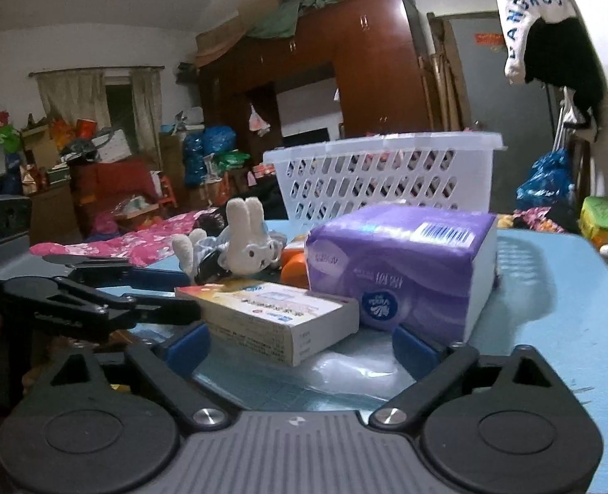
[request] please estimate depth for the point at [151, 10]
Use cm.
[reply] 267.1 cm or so.
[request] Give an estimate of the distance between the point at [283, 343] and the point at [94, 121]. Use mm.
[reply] I'd say 3828 mm.
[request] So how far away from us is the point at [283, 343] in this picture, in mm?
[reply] The depth is 156 mm.
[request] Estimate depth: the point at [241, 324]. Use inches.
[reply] Its depth is about 6.9 in.
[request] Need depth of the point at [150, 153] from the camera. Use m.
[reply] I'd estimate 3.350 m.
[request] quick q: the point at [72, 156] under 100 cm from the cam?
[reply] No
